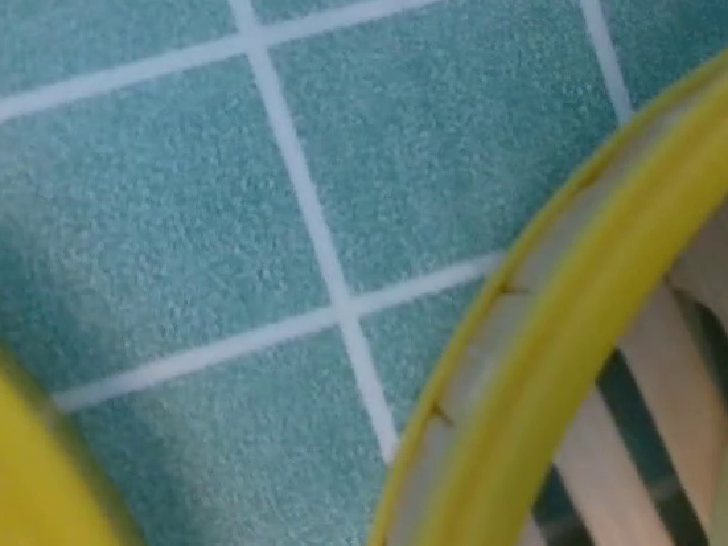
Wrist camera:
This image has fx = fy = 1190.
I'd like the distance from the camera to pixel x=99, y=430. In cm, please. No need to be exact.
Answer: 17 centimeters
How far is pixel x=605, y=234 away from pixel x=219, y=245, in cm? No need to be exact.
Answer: 7 centimeters
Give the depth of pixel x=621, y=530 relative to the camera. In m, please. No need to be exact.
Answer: 0.14 meters
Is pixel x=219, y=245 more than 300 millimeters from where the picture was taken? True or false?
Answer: false
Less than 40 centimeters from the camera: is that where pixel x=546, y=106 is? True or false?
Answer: true
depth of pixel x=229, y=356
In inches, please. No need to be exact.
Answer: 7 inches
